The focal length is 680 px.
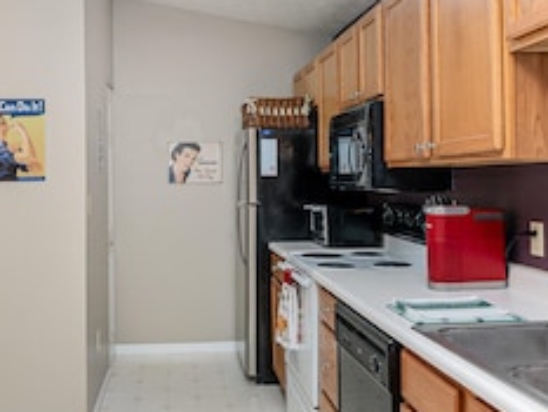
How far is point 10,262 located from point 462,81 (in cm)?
237

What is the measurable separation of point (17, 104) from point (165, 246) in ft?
6.84

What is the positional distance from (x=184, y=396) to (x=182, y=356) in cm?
93

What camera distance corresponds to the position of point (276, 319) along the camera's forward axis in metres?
4.27

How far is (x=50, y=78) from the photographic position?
3.46 m

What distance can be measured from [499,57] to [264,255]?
8.88 ft

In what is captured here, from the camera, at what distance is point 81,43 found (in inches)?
137

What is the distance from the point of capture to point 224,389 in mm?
4479

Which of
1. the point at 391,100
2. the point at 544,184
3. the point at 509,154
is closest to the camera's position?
the point at 509,154

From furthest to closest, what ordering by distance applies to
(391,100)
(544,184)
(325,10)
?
(325,10) → (391,100) → (544,184)

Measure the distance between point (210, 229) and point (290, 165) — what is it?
3.48 feet

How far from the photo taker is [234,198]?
5343mm

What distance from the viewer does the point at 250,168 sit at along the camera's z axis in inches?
181

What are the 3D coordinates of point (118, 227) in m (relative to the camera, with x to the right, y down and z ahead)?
(-1.20, 0.16, 5.22)

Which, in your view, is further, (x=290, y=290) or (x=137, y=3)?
(x=137, y=3)

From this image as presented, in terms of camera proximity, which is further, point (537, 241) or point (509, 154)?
point (537, 241)

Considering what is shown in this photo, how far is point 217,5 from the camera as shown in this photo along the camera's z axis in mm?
4953

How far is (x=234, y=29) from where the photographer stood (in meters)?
5.31

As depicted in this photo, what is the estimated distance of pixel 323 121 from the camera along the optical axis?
4436mm

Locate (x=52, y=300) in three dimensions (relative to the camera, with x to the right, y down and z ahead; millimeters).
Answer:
(-1137, 478, 3487)

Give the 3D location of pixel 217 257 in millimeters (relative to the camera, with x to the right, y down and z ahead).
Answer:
(-448, 399, 5348)

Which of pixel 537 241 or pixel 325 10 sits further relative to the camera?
pixel 325 10

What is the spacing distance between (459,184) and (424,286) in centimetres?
71
